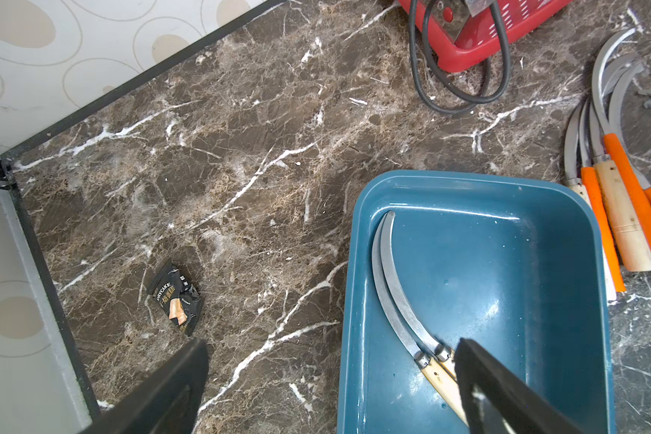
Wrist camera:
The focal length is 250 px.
Input: Roughly how long would you say the small black snack packet is, in inches? No need to be exact.
Output: 3 inches
